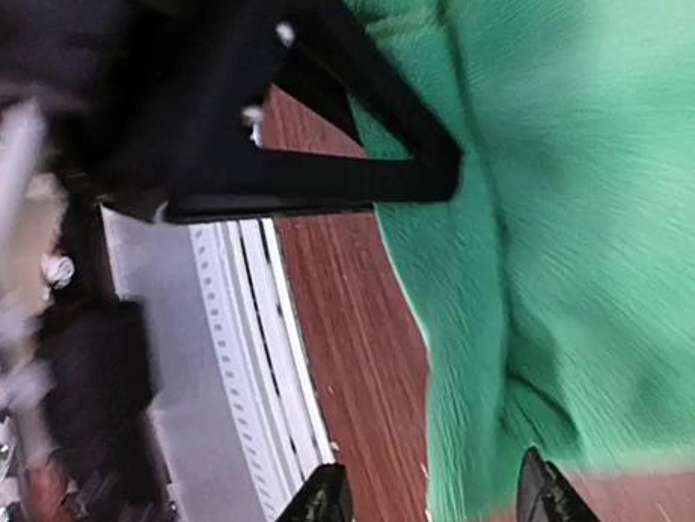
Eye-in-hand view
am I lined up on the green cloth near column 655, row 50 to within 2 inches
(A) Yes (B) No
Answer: B
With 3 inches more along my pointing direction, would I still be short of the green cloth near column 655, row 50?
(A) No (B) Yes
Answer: A
